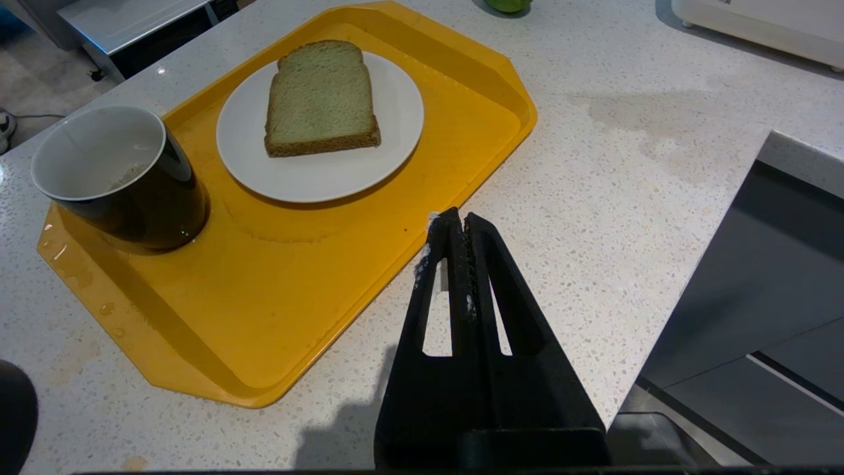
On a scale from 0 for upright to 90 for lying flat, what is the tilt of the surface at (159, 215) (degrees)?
5°.
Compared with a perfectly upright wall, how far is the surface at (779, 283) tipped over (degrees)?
2°.
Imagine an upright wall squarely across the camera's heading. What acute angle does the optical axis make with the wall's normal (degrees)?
60°.
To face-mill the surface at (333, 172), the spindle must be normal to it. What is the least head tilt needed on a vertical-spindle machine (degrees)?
5°.
